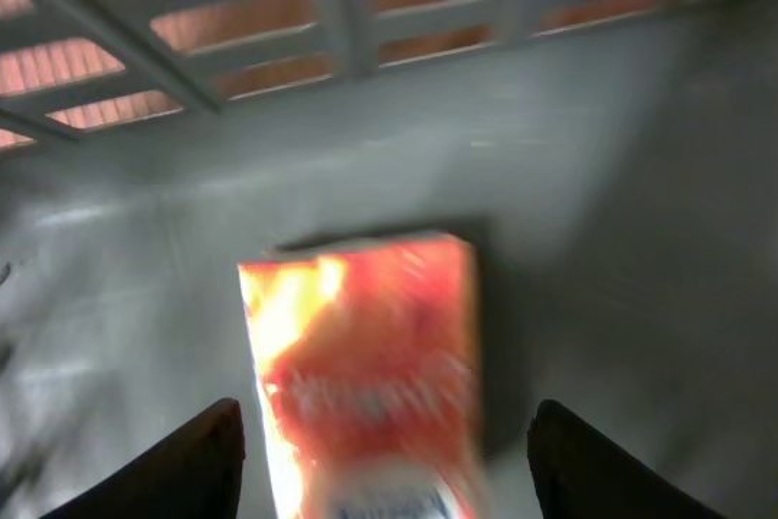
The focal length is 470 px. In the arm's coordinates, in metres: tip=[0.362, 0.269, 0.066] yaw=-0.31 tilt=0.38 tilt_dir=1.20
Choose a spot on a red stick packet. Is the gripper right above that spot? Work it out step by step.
Red stick packet: pixel (360, 315)
Going straight down, the gripper lands at: (377, 408)
Gap right in the image ~ -0.005 m
Gap up in the image ~ 0.021 m
Image right, in the arm's axes = (cos(yaw), sin(yaw)) = (cos(-0.31), sin(-0.31)) = (0.952, -0.305)
Image up, in the arm's axes = (-sin(yaw), cos(yaw)) = (0.305, 0.952)
Move = gap right * image right + gap up * image up = -0.005 * (0.952, -0.305) + 0.021 * (0.305, 0.952) = (0.002, 0.022) m
Goal = tip + move = (0.362, 0.269) + (0.002, 0.022) = (0.364, 0.291) m
Distance to move = sqrt(0.002**2 + 0.022**2) = 0.022 m
Lined up (within 0.02 m)? 0.022 >= 0.02, so no
